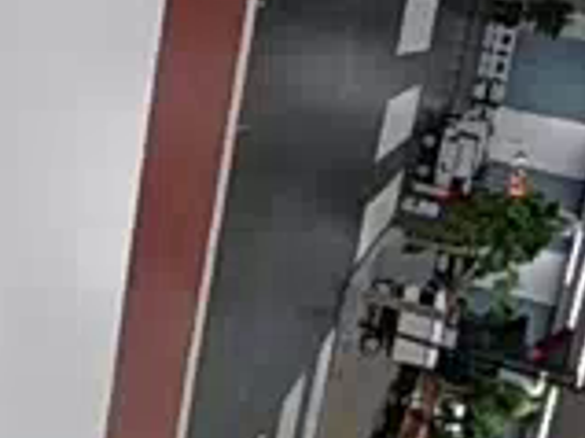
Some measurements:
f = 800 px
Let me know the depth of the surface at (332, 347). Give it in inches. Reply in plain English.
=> The surface at (332, 347) appears at a camera distance of 263.2 in.
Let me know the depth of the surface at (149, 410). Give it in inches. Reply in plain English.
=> The surface at (149, 410) appears at a camera distance of 131.8 in.
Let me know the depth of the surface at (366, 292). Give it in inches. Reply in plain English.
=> The surface at (366, 292) appears at a camera distance of 267.0 in.
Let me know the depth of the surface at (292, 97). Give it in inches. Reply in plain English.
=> The surface at (292, 97) appears at a camera distance of 158.7 in.
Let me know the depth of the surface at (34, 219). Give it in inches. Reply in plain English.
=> The surface at (34, 219) appears at a camera distance of 17.7 in.
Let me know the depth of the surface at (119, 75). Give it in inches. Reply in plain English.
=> The surface at (119, 75) appears at a camera distance of 19.5 in.
